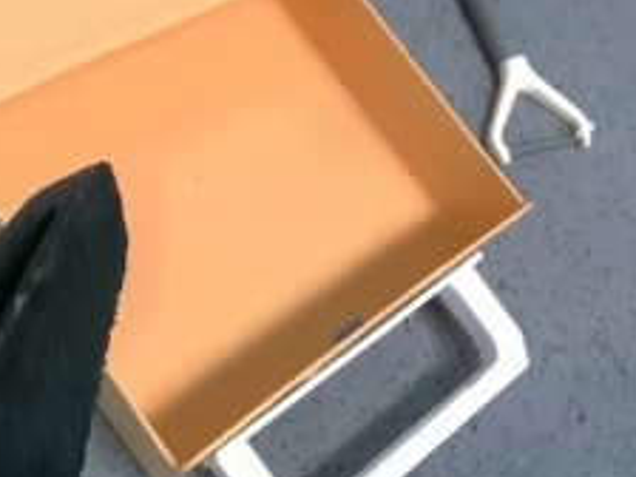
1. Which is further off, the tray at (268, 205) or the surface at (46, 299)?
The tray at (268, 205).
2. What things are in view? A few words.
Open orange box, white frame-like object, tool with white forked head, black gripper finger
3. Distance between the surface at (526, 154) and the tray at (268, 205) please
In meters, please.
0.153 m.
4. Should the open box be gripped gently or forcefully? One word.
Gently
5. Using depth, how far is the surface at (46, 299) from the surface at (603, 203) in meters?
0.448 m.
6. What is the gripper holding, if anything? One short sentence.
The gripper doesn't appear to be holding anything.
